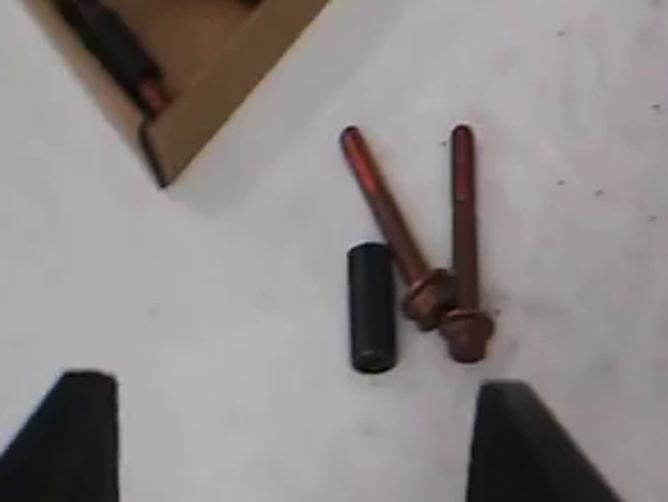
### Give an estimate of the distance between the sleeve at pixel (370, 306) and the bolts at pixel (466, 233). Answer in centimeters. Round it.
approximately 4 centimeters

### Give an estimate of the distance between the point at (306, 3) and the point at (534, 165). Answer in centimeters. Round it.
approximately 11 centimeters

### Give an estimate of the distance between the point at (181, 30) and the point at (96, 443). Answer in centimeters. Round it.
approximately 36 centimeters

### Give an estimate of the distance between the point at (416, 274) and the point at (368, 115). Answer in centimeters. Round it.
approximately 7 centimeters

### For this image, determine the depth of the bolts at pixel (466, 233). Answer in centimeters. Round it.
approximately 40 centimeters

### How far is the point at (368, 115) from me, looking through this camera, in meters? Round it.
approximately 0.43 meters

